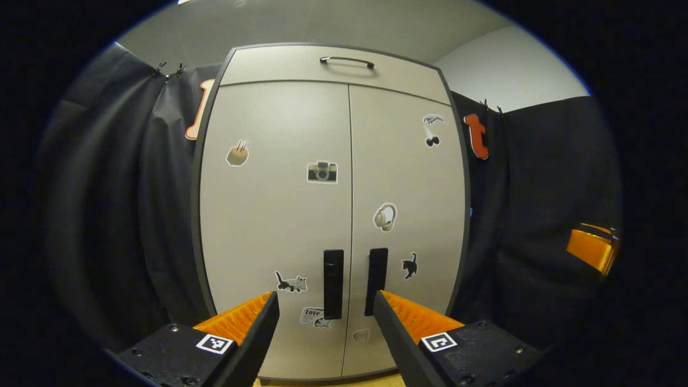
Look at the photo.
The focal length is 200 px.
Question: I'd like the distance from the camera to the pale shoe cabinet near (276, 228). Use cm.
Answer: 28.2

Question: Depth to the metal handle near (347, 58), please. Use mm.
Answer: 323

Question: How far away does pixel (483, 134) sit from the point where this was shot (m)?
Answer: 0.741

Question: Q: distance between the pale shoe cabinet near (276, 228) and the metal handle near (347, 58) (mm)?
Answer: 395

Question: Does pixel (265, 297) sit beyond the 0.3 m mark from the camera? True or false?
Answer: false

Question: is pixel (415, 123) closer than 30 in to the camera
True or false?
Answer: true

